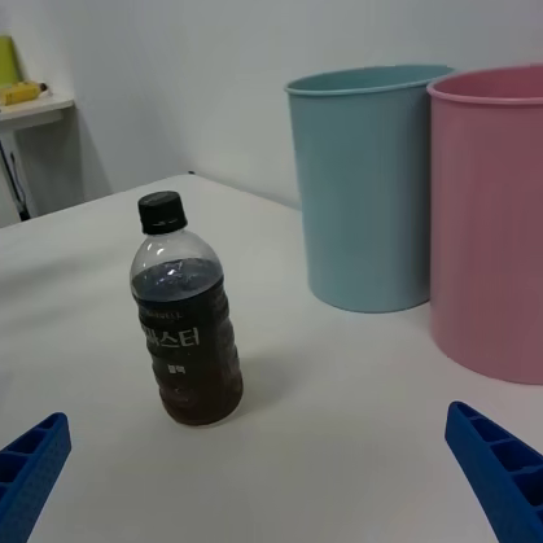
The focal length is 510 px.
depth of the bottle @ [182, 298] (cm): 35.3
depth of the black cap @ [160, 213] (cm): 34.2
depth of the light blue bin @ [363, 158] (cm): 44.8
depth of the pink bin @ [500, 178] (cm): 34.1
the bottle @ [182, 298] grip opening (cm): 6.4
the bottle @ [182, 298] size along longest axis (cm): 18.4
